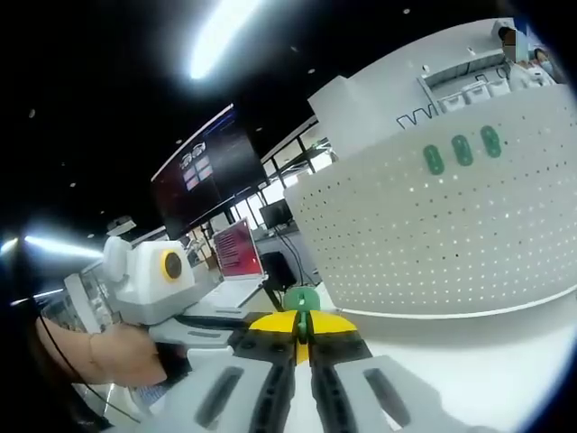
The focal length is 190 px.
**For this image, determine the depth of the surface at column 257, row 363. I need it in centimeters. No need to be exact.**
5 centimeters

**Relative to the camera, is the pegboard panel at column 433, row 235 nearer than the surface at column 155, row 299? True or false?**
false

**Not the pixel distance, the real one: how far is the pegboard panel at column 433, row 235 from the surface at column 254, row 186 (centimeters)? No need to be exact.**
54 centimeters

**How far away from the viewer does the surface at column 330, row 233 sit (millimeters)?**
417 millimeters

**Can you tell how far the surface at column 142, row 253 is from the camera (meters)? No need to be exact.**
0.11 meters

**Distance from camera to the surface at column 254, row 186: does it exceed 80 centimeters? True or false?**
false

